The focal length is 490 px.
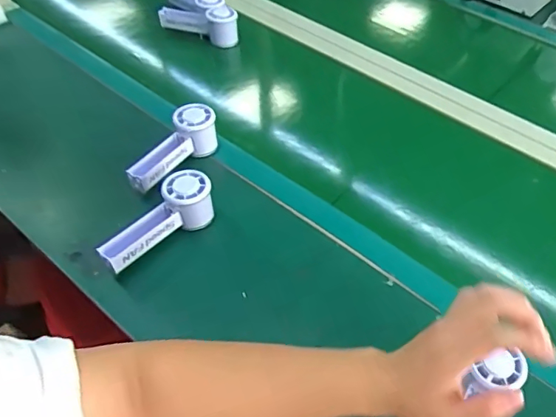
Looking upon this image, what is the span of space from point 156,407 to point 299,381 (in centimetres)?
12.7

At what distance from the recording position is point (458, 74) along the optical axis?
1294mm

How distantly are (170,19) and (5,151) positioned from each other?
0.397 meters

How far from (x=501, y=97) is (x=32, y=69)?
1180 mm

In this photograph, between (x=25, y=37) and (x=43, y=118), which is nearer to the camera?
(x=43, y=118)

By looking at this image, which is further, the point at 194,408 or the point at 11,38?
the point at 11,38

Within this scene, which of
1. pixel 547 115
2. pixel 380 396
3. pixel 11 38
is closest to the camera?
pixel 380 396

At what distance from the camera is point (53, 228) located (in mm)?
885

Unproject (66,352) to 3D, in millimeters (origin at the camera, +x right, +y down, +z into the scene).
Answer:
(-156, 109, 398)

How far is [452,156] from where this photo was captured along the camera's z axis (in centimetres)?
84.5

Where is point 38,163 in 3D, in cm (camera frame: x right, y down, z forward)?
(-38.0, -7.4, 85.9)

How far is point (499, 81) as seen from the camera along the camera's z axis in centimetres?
130.5

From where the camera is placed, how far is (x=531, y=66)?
4.055 feet

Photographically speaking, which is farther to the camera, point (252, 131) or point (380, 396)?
point (252, 131)

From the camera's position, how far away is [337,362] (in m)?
0.406

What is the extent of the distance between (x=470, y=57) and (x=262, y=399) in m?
1.118

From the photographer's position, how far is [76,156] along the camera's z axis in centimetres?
87.2

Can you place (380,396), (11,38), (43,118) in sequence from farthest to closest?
(11,38) > (43,118) > (380,396)

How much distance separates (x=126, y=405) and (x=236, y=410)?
0.303ft

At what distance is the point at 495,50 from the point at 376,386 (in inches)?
43.54

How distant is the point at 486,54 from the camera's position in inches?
47.92

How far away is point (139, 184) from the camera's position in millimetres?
683

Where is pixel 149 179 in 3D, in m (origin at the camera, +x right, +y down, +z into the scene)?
(-0.167, -0.039, 0.689)
